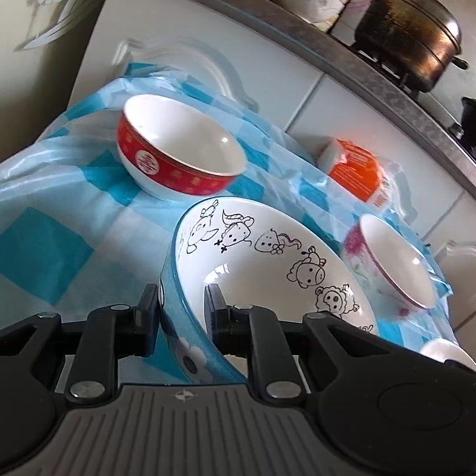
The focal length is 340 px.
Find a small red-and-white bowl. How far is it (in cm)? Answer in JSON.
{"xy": [155, 154], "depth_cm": 23.2}
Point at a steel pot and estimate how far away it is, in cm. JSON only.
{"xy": [405, 24], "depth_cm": 54.7}
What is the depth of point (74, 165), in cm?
25.2
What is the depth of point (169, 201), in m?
0.286
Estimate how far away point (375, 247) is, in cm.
35.1
